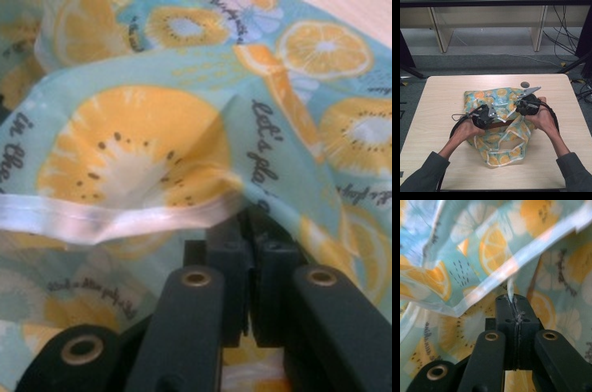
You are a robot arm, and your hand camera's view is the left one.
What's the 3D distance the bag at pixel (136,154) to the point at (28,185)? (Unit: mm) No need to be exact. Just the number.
30

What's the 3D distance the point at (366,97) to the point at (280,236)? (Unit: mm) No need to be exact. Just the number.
131

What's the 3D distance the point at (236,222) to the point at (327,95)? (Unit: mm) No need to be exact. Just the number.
121

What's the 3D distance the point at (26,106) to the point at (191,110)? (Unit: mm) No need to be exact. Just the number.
46

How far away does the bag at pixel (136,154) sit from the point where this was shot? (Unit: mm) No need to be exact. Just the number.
102

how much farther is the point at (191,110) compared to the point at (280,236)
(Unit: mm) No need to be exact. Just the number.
20

